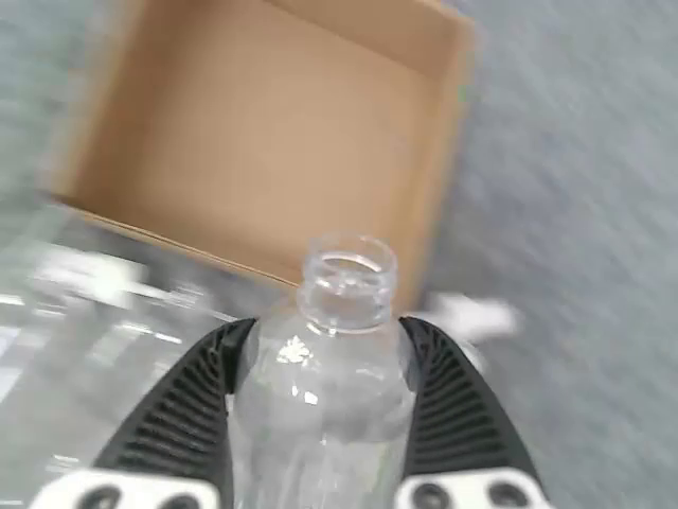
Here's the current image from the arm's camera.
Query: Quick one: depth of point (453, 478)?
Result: 7.9 cm.
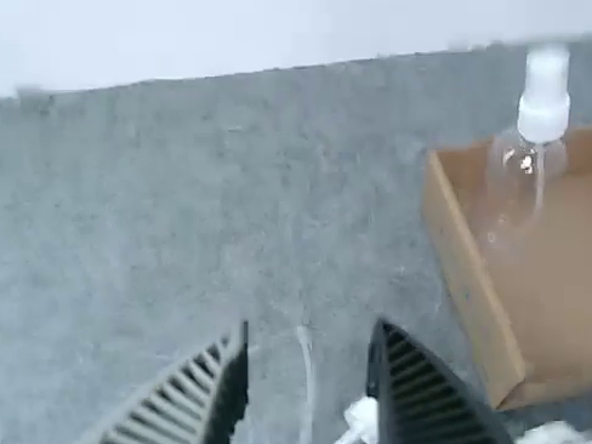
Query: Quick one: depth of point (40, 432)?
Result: 29.2 cm.
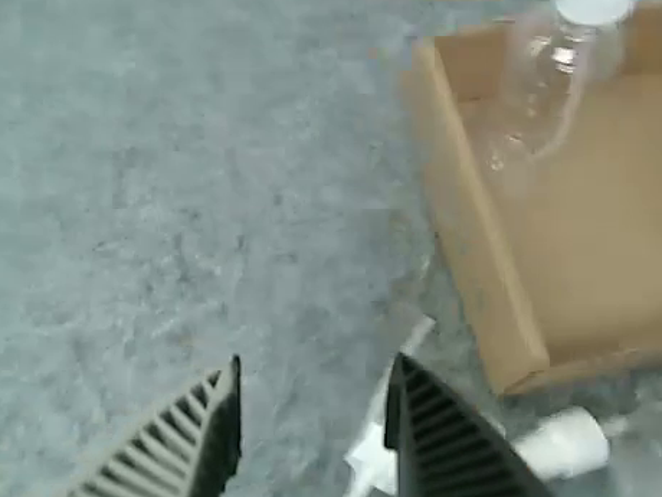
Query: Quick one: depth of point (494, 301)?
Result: 25.5 cm.
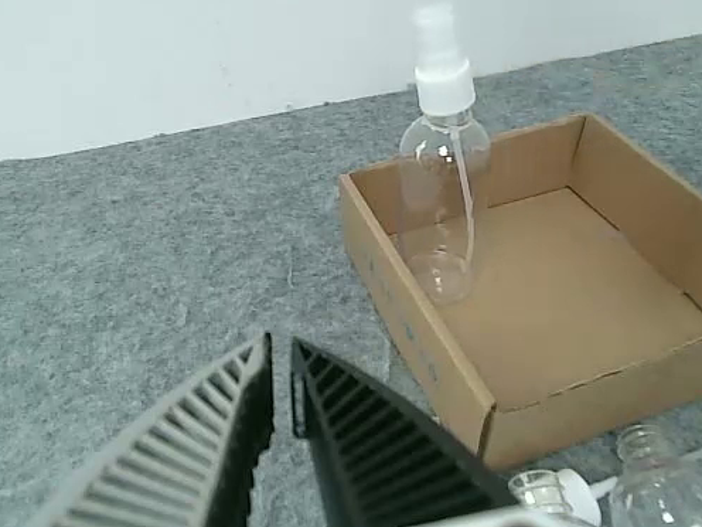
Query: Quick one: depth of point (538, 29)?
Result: 48.7 cm.
